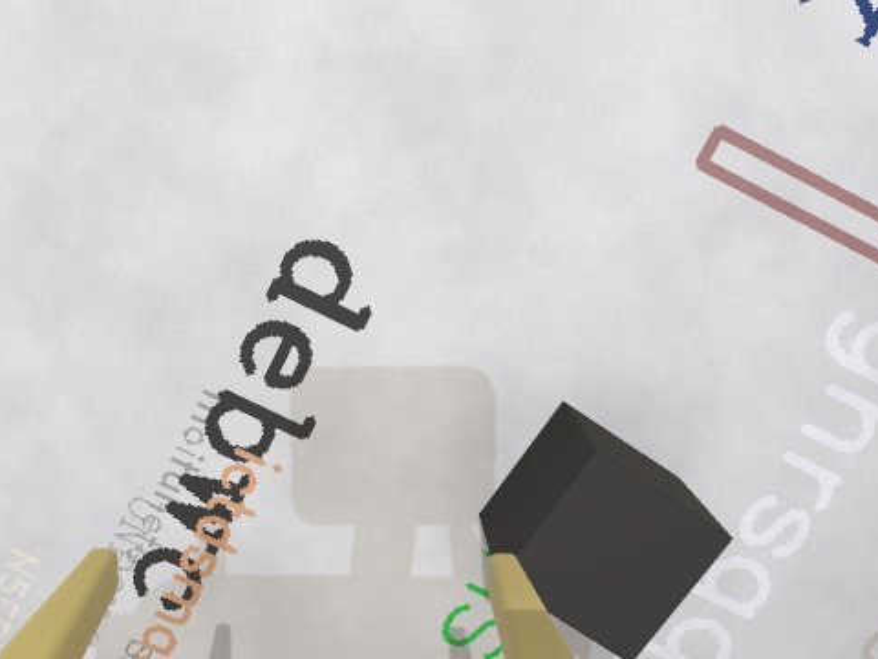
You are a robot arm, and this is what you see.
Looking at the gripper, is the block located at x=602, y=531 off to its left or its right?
Right
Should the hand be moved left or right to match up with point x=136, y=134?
Left
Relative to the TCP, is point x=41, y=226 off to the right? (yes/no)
No
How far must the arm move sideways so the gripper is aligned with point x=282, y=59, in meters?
Left: 0.014 meters
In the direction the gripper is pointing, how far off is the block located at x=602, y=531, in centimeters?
9.0 centimeters
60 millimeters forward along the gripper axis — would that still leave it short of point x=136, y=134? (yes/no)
Yes
